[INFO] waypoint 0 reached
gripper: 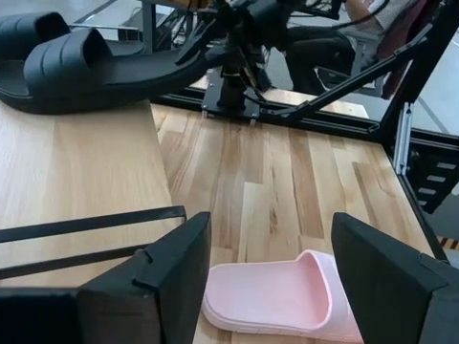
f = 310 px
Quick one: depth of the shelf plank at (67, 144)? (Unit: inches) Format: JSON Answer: {"result_in": 13.2}
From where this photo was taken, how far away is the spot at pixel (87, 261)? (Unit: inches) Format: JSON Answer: {"result_in": 9.5}
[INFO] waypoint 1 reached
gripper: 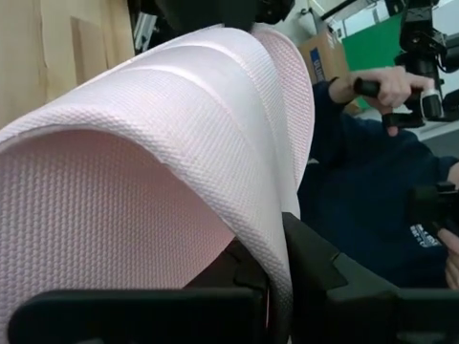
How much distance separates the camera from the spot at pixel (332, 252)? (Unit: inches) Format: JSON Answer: {"result_in": 2.8}
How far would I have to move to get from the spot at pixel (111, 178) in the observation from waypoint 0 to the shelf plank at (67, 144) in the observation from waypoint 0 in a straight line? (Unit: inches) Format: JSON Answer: {"result_in": 2.9}
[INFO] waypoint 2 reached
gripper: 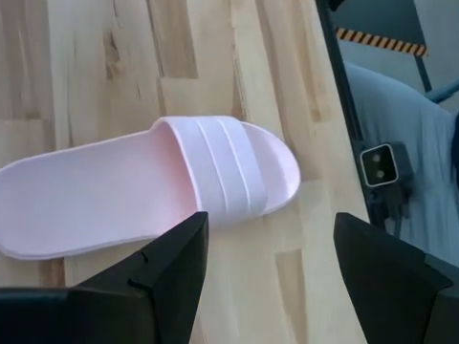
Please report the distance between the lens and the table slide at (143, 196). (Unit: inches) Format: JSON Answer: {"result_in": 10.2}
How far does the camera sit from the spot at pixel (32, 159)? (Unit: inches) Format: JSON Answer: {"result_in": 9.4}
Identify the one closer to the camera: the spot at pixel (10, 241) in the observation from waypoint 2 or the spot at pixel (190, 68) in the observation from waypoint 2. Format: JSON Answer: {"result": "spot at pixel (10, 241) in the observation from waypoint 2"}
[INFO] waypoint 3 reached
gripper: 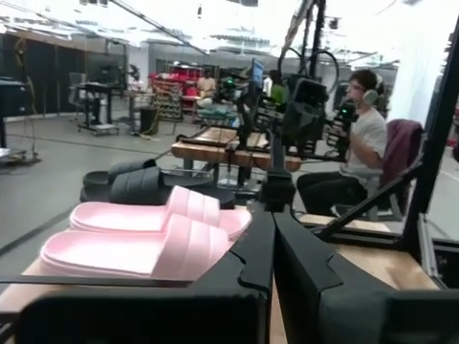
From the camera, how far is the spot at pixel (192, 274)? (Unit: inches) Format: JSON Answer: {"result_in": 12.1}
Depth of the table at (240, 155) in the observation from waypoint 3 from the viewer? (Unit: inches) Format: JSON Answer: {"result_in": 71.9}
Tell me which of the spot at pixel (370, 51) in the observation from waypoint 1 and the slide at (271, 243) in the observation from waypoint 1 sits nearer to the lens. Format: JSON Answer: {"result": "slide at (271, 243) in the observation from waypoint 1"}
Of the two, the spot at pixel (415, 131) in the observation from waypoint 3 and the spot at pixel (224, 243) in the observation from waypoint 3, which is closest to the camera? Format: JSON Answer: {"result": "spot at pixel (224, 243) in the observation from waypoint 3"}
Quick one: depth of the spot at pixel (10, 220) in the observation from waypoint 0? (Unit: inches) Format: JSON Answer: {"result_in": 10.1}
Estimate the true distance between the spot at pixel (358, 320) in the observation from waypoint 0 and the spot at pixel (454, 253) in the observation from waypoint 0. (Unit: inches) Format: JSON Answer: {"result_in": 80.0}
